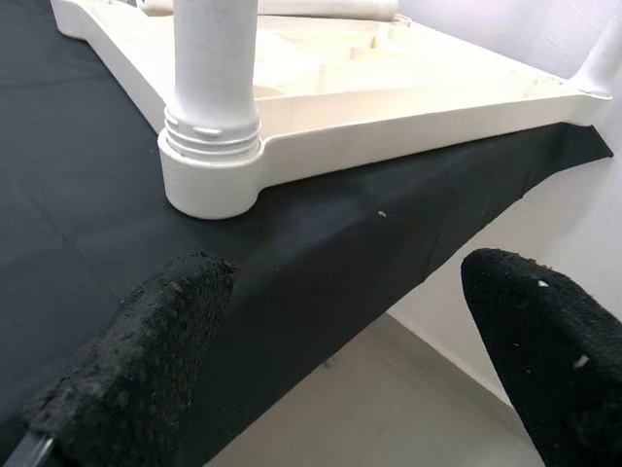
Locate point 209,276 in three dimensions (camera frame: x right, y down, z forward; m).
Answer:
(-0.023, 0.009, 0.086)

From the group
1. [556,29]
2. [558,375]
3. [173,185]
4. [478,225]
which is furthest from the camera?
[556,29]

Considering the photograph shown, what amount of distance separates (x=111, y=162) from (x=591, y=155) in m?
0.56

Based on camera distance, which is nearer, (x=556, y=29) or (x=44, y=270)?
(x=44, y=270)

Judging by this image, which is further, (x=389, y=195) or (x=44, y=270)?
(x=389, y=195)

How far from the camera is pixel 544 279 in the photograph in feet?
0.24

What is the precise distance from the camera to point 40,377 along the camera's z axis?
0.444 ft

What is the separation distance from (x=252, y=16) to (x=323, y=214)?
11.2cm

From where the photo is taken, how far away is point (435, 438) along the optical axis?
818 mm

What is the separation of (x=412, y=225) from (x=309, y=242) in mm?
89

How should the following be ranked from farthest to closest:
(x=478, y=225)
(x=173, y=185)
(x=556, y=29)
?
(x=556, y=29), (x=478, y=225), (x=173, y=185)

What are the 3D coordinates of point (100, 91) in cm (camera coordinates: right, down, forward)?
(-17.2, -11.5, 31.9)

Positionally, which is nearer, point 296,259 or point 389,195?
point 296,259

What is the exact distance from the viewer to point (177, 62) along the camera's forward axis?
0.17 metres

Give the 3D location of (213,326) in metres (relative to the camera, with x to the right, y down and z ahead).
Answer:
(-0.023, 0.021, 0.092)

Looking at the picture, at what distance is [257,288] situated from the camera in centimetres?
18.5

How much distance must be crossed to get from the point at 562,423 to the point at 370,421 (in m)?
0.84

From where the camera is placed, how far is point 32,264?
17.3cm

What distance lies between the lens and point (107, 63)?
328mm

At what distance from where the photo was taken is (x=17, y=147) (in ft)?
0.79

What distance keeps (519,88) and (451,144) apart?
0.22 metres

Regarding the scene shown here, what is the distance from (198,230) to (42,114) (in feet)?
0.55

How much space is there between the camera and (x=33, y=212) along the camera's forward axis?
19.9 cm
